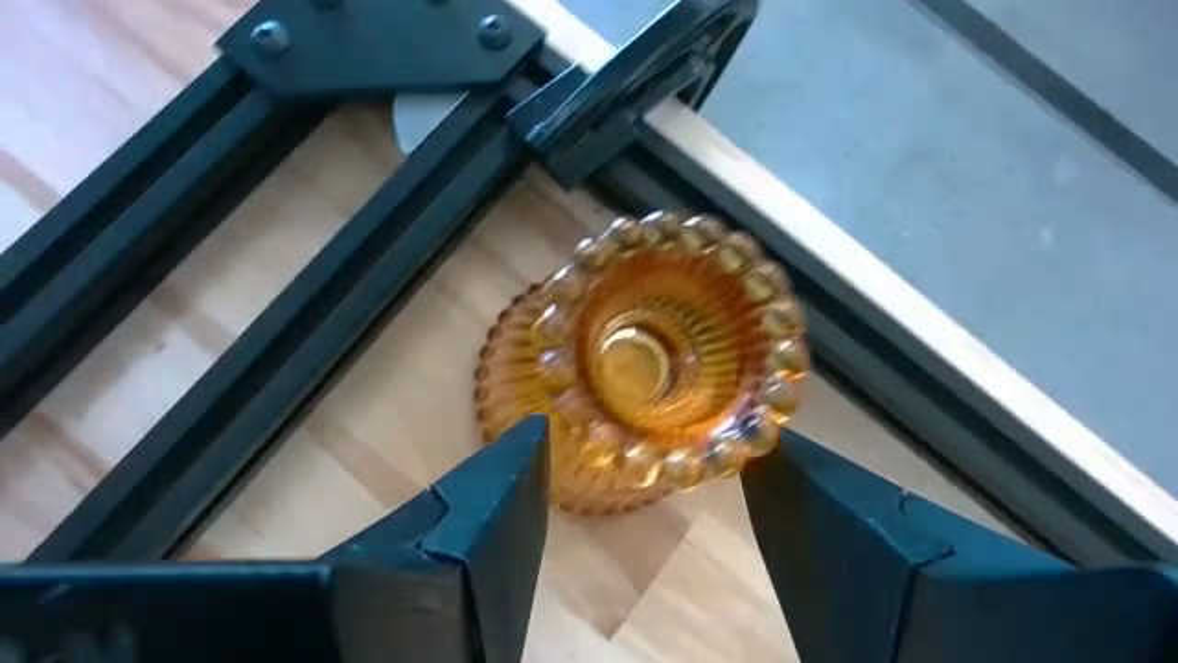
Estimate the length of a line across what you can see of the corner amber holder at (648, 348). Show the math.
Actual span: about 3.8 cm
Edges: (559, 268), (735, 472)
Span in pixels = sqrt((735 - 559)^2 + (472 - 268)^2) = 269 px
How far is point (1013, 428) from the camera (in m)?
0.164
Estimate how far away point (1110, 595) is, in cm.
3.9
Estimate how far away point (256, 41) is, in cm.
14.8
